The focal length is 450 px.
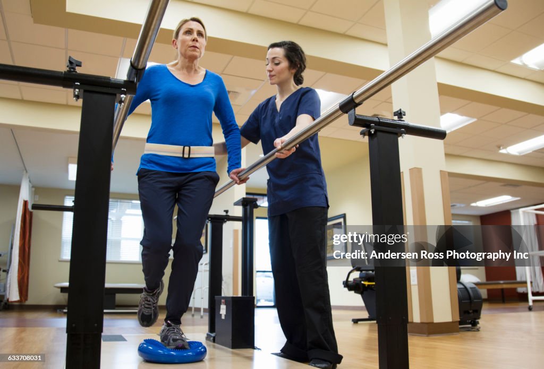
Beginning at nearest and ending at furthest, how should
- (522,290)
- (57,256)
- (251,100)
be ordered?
(251,100) → (57,256) → (522,290)

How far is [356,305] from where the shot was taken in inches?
323

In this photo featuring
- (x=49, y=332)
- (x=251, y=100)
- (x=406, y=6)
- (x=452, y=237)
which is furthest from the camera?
(x=251, y=100)

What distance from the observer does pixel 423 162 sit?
368cm

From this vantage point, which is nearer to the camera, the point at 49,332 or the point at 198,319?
the point at 49,332

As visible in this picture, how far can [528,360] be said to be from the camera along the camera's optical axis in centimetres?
196

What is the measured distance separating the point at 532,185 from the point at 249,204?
9052 millimetres

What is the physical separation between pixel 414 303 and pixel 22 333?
9.79 feet

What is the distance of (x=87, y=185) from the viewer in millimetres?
987

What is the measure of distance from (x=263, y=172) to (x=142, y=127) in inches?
131

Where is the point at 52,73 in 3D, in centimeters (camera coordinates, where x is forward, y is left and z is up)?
(105, 52, 26)

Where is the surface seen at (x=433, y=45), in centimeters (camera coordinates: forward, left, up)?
(97, -35, 30)

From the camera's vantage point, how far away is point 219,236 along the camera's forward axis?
2.57m

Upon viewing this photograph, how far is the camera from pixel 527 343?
259 centimetres

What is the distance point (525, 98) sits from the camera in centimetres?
569

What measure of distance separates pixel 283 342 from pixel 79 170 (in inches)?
90.9

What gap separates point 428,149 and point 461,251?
1.43 metres

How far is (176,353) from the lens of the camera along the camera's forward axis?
155cm

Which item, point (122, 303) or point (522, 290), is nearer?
point (122, 303)

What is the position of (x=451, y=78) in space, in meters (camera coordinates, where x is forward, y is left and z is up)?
(5.13, -2.07, 1.22)

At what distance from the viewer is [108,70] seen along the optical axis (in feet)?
16.4

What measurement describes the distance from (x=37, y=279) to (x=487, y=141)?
9.37m

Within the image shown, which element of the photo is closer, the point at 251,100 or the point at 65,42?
the point at 65,42
